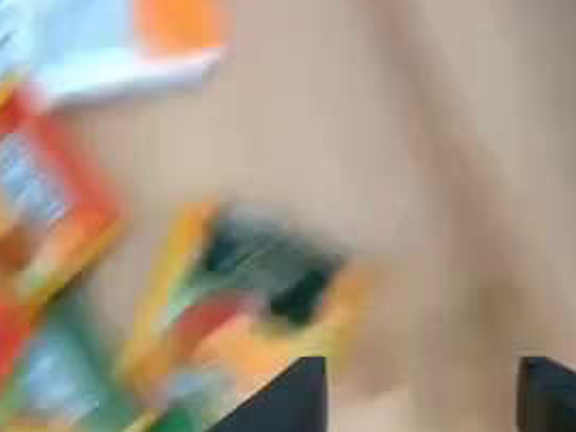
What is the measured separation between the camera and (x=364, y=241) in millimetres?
220

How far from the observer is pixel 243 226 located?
0.224 m

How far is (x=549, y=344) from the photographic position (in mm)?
207

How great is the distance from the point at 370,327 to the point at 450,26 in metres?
0.097

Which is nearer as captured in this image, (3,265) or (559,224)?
(559,224)

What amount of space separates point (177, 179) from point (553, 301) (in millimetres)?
125

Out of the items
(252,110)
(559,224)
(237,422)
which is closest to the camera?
(237,422)

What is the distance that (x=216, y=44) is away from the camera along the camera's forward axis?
0.231m

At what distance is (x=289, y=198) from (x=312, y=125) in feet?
0.079

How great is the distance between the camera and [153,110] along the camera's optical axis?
23.6cm

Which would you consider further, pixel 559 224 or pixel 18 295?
pixel 18 295

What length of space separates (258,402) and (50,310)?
0.163 m

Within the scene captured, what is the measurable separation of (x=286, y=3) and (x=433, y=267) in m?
0.095

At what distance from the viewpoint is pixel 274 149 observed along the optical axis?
22.7 centimetres

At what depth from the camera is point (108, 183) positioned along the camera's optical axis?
0.237 metres

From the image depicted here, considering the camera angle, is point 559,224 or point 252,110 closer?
point 559,224

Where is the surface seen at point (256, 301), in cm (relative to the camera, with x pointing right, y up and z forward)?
(-0.9, -2.7, 22.1)

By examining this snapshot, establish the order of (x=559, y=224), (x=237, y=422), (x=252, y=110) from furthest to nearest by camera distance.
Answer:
1. (x=252, y=110)
2. (x=559, y=224)
3. (x=237, y=422)

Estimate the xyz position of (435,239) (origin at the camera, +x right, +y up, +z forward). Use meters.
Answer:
(0.046, -0.007, 0.216)

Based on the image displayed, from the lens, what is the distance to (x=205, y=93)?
0.232 metres

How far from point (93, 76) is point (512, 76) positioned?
132 millimetres

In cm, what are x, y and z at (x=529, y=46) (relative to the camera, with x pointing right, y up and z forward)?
(7.5, 5.2, 21.3)

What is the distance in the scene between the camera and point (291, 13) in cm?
22.8
